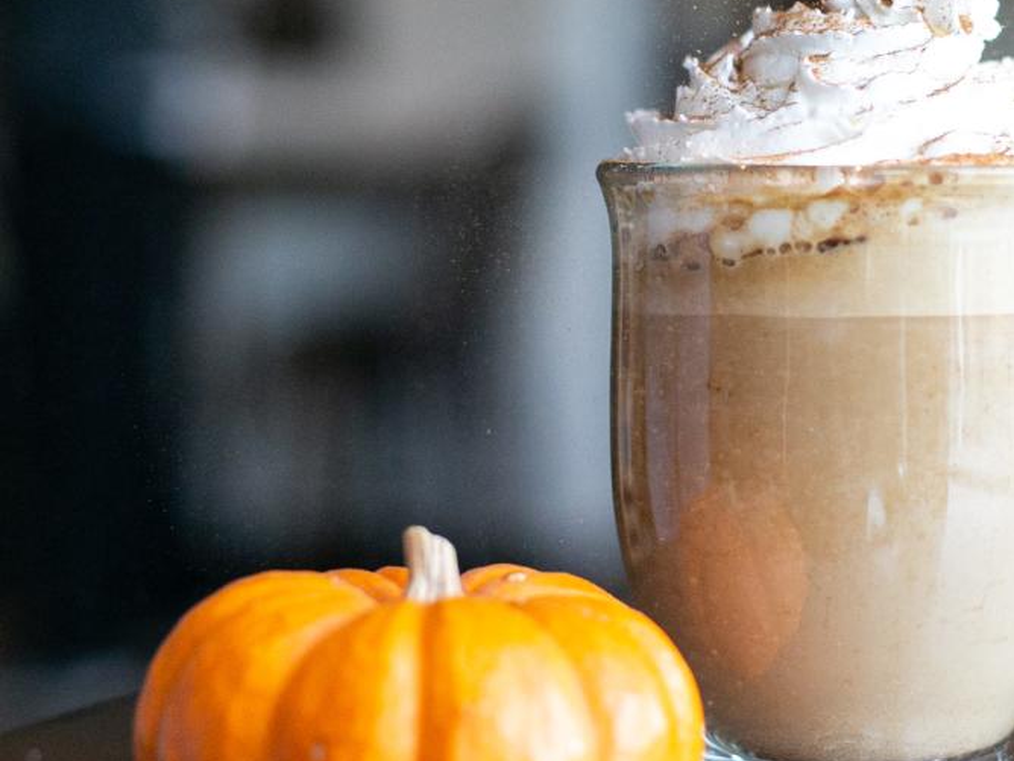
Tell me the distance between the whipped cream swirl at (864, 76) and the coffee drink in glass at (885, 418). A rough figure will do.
6 cm

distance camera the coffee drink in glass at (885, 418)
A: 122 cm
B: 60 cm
B

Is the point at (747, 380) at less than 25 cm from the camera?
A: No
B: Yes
A

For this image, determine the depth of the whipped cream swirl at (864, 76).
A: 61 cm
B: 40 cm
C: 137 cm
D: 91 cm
A

